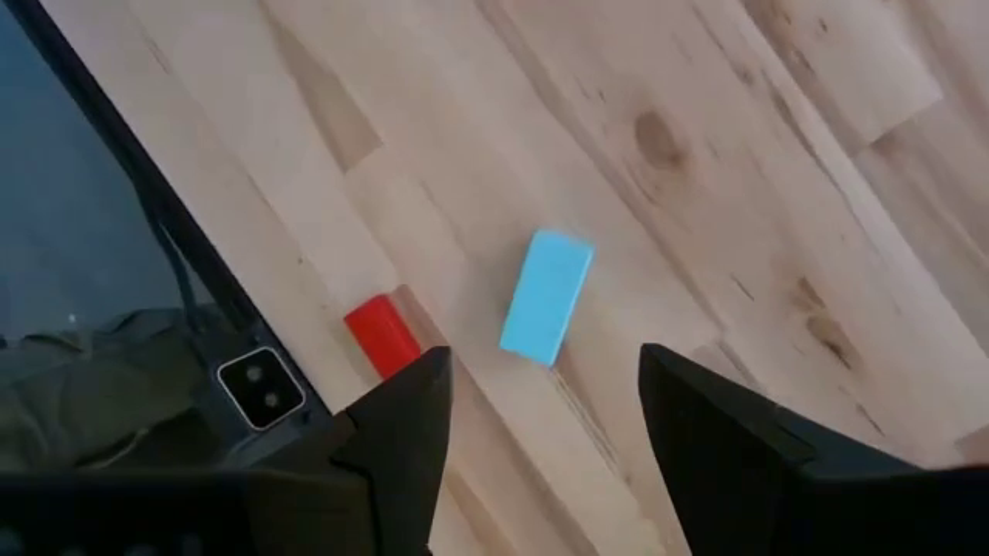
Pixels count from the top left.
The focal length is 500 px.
[request] In image pixels, stepping by dx = x of the red block at (376, 323) minus x of the small teal block at (558, 260) moves you which way, right or left?
[reply] left
[request] To push the red block at (376, 323) away from the small teal block at (558, 260), should I put my hand on the left or right side of the red block at (376, 323), as seen from the camera?
[reply] right
